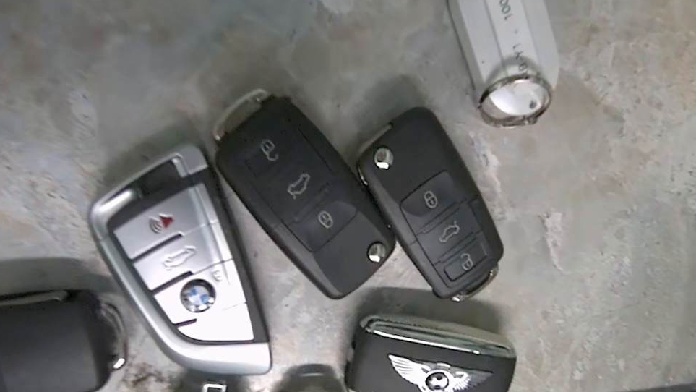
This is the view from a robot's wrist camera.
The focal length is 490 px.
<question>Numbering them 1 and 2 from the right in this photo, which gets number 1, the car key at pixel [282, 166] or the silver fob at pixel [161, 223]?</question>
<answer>The car key</answer>
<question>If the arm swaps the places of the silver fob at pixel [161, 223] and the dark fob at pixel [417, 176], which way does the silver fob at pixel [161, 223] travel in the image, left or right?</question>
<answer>Right</answer>
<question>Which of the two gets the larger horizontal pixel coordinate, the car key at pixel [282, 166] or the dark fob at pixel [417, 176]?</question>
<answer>The dark fob</answer>
